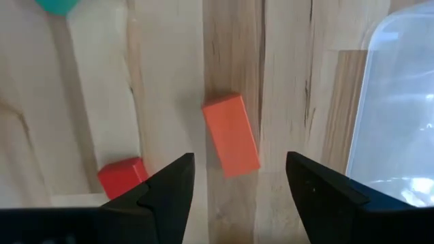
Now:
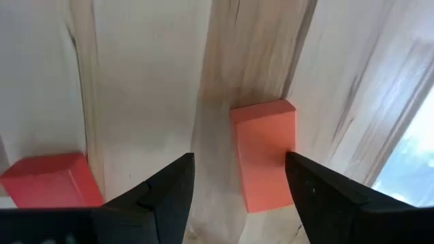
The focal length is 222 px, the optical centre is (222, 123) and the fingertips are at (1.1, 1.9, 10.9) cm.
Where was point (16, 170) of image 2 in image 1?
[104, 172]
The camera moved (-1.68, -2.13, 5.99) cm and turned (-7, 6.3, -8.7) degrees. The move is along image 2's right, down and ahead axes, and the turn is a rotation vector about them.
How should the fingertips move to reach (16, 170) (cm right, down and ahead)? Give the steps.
Same point in image 1: (104, 172)
Lens distortion: small
With the camera's turn undone = (104, 172) rotated by (7, -6.3, 8.7) degrees = (68, 125)
Parallax in x = 68 − 16 = 52 px
Pixels from centre = 68 − 222 = -154 px
Depth = (focal length × move right − pixels from centre × move ahead) / parallax = (222 × (-1.68) − (-154) × 5.99) / 52 = (-372.96 − (-922.46)) / 52 = 549.5 / 52 = 10.6 cm
Right of the camera ≈ -10.0 cm
Down from the camera ≈ 2.3 cm
Offset = (right, down, depth) − fingertips = (-10.0, 2.3, 10.6) − (1.1, 1.9, 10.9) = (-11.1, 0.4, -0.3) cm
Between the fingers? no
